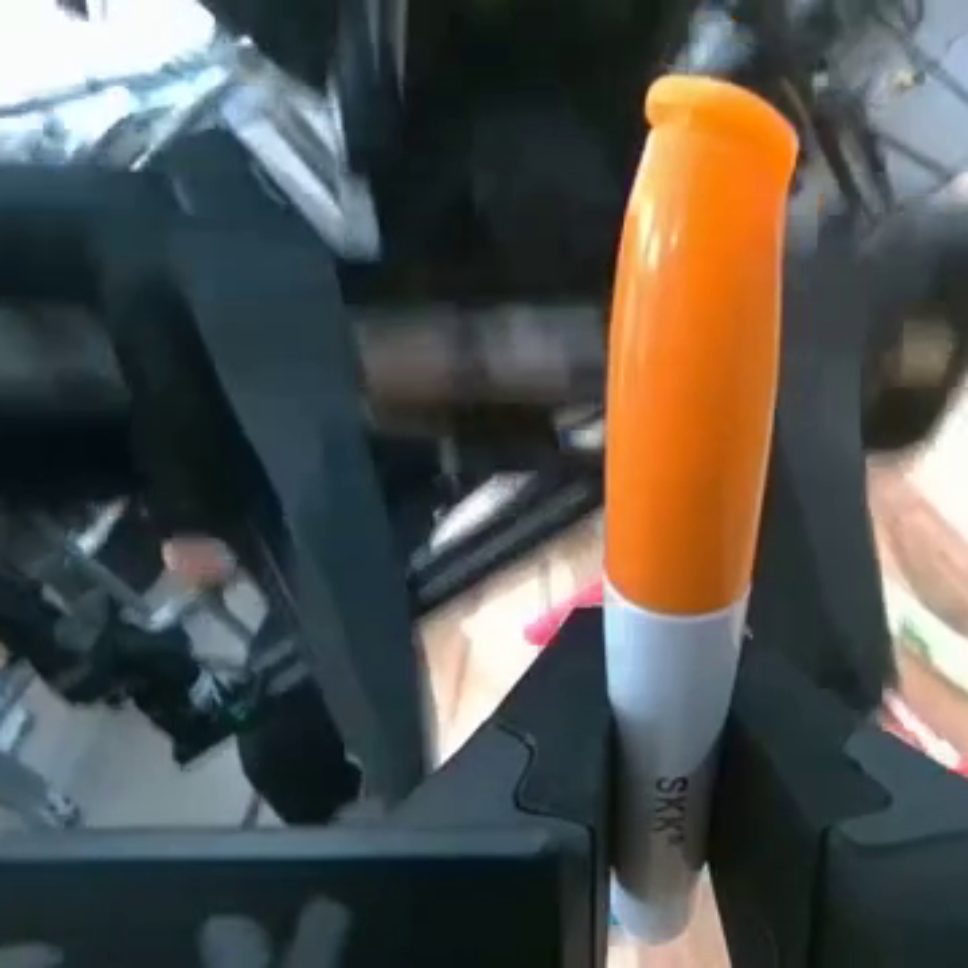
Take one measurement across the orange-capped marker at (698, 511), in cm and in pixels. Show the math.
Real size ≈ 1.2 cm
Opposite edges: (606, 504), (759, 517)
Apparent size = √((759 − 606)² + (517 − 504)²) = 154 px
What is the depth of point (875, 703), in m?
0.100
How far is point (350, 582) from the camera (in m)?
0.098
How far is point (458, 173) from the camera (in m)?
0.142
